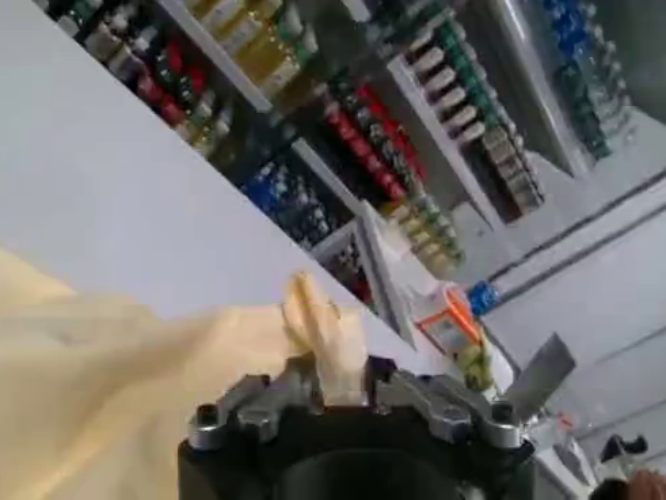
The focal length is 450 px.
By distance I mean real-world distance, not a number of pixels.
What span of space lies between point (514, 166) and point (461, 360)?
803 millimetres

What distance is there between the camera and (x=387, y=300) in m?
1.050

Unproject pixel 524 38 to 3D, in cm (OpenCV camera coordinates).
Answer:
(56.7, -62.6, 135.3)

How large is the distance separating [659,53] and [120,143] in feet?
5.877

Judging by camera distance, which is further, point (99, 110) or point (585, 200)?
point (585, 200)

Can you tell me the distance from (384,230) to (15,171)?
1029 millimetres

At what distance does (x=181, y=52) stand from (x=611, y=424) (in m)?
4.011

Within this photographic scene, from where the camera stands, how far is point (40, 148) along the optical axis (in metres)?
0.318

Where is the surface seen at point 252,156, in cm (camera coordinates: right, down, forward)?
(-22.8, -26.2, 126.4)

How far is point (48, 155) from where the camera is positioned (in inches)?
12.61

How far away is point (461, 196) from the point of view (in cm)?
200.0

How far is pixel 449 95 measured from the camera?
4.599ft

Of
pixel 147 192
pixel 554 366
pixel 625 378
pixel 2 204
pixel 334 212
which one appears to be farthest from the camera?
pixel 625 378

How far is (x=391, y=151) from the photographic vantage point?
1.465 metres

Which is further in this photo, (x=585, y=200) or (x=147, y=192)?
(x=585, y=200)

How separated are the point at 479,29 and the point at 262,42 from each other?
2.502 feet

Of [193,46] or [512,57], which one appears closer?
[193,46]

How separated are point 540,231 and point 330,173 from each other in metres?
1.218

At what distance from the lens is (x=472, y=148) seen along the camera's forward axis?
5.127 feet

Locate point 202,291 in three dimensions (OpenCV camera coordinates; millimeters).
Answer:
(-115, 37, 391)

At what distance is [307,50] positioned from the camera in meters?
1.226

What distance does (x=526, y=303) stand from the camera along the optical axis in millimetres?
3048

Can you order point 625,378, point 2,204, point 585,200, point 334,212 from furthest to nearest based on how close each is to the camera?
point 625,378
point 585,200
point 334,212
point 2,204
